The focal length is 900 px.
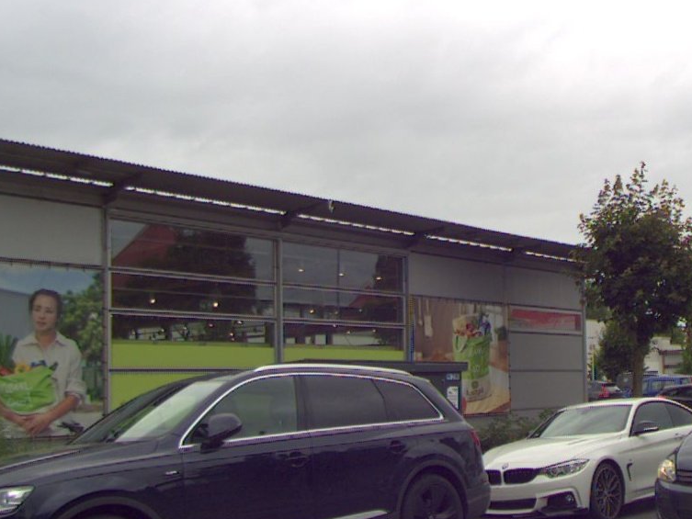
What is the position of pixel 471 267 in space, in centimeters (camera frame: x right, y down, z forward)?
(328, 21, 2312)

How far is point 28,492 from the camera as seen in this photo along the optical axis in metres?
5.67

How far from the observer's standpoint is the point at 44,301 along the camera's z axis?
15.4m

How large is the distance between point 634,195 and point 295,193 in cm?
861

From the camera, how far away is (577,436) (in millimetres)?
9903

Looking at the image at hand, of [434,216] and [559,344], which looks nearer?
[434,216]

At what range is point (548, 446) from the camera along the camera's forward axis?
32.2 ft

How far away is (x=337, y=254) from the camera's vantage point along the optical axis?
79.0ft

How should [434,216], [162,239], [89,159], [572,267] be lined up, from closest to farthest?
[89,159] → [162,239] → [434,216] → [572,267]

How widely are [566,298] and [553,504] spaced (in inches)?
672

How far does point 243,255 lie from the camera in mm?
23191

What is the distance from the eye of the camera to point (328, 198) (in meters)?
18.3

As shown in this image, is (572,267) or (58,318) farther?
(572,267)

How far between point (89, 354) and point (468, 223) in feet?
29.8

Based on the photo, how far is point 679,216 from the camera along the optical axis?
72.7 ft

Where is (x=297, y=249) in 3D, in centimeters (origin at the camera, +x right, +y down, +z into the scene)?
(-114, -22, 2290)

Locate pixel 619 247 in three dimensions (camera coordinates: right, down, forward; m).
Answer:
(6.66, -0.29, 21.45)

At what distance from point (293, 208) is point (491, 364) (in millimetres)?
7600

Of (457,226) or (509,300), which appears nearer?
(457,226)

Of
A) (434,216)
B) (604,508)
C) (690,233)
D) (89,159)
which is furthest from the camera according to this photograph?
(690,233)

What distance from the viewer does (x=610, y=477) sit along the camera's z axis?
9.94 meters

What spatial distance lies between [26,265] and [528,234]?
12162 millimetres

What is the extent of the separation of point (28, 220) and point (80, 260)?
1.03 metres
